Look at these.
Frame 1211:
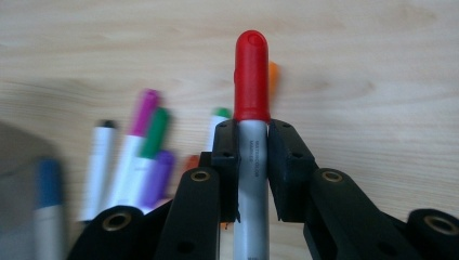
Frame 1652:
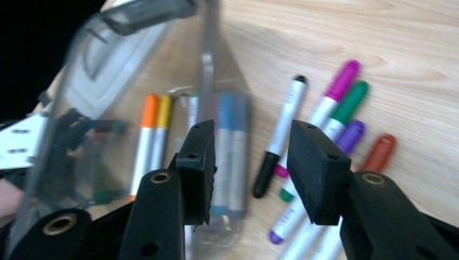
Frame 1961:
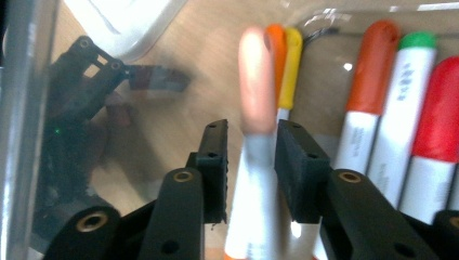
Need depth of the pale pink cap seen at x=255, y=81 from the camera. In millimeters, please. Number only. 115
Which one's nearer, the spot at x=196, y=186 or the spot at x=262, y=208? spot at x=196, y=186
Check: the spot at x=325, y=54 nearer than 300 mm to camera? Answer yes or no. Yes
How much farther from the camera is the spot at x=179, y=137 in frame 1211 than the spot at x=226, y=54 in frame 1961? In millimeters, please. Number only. 39
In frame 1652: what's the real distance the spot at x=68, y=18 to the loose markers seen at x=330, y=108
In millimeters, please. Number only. 692
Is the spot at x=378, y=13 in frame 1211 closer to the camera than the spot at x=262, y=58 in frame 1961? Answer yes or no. No
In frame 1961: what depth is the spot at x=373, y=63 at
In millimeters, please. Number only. 115
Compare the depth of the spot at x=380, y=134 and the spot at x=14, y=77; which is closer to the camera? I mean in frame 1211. spot at x=380, y=134
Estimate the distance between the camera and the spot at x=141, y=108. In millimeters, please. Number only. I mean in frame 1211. 212
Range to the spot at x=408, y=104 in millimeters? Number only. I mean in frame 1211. 172
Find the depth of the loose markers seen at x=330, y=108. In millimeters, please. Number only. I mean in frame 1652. 226
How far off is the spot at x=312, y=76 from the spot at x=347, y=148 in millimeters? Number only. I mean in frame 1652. 90
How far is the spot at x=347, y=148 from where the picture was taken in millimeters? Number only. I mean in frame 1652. 210
